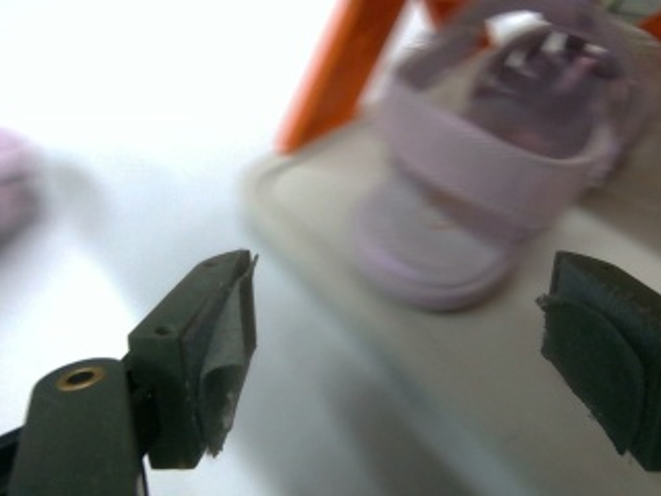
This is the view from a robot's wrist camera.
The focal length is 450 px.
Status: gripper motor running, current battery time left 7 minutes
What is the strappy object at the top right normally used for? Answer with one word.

Walking

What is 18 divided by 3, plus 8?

14

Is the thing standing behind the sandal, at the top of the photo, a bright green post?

No, it's orange.

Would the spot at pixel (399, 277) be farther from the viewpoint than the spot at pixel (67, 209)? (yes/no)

no

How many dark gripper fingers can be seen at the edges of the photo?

Two

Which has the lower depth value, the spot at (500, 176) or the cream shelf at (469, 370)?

Pretty sure it's the spot at (500, 176).

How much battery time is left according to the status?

7 minutes

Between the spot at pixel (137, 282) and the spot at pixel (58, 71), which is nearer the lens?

The spot at pixel (137, 282).

